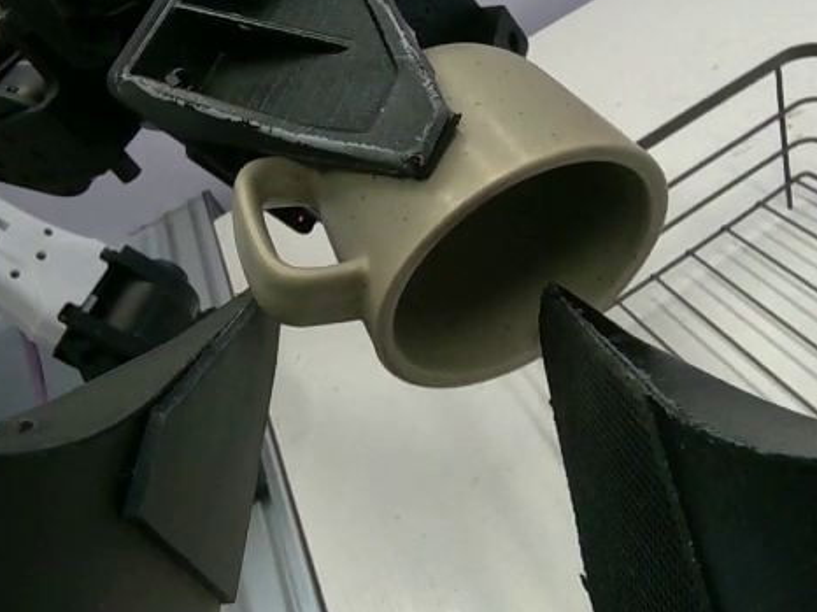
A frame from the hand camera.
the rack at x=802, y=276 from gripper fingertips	37.7 cm
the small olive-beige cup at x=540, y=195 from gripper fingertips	3.6 cm
